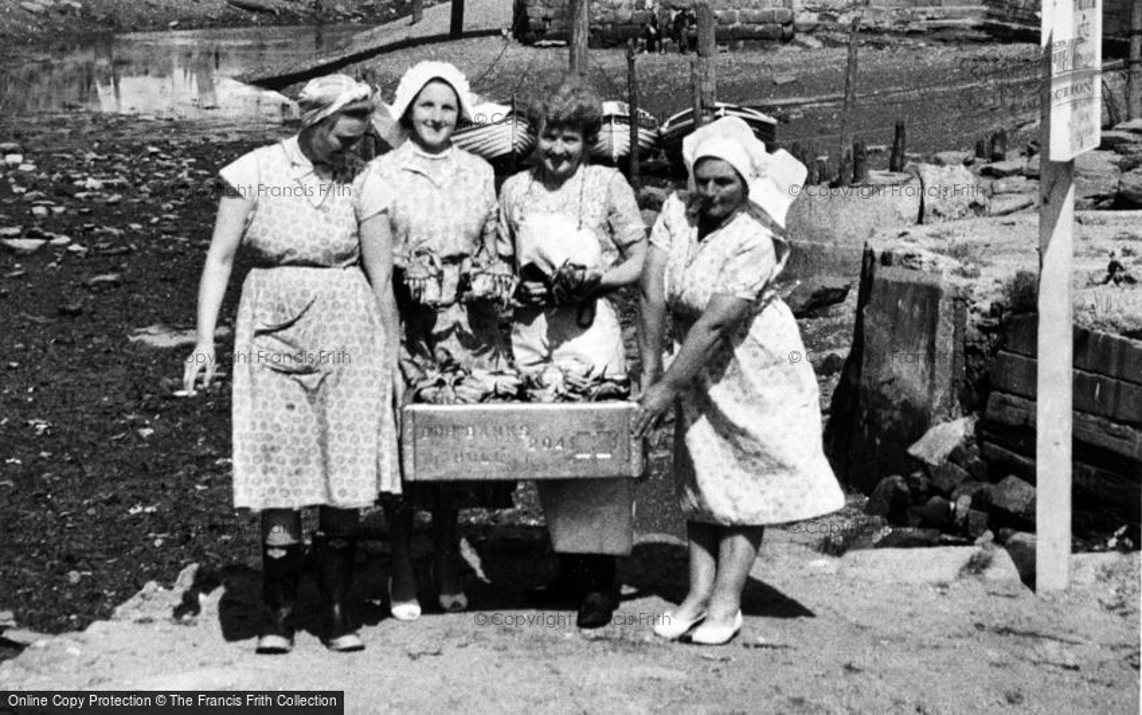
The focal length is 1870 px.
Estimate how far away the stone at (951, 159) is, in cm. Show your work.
Opposite edges: (930, 158), (972, 158)
Actual size ≈ 36.9 cm
Size in the image = 972 - 930 = 42 px
Distance from the camera = focal length * actual size / size in the image = 1870 * 36.9 / 42 = 1642.9 cm
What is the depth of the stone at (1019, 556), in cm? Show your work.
Opposite edges: (1028, 532), (1028, 586)
Actual size ≈ 20.7 cm
Size in the image = 586 - 532 = 54 px
Distance from the camera = focal length * actual size / size in the image = 1870 * 20.7 / 54 = 716.8 cm
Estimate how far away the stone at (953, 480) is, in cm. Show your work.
Opposite edges: (930, 477), (971, 477)
Actual size ≈ 19.2 cm
Size in the image = 971 - 930 = 41 px
Distance from the camera = focal length * actual size / size in the image = 1870 * 19.2 / 41 = 875.7 cm
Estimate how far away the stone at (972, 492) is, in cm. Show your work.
Opposite edges: (951, 494), (990, 494)
Actual size ≈ 17.9 cm
Size in the image = 990 - 951 = 39 px
Distance from the camera = focal length * actual size / size in the image = 1870 * 17.9 / 39 = 858.3 cm
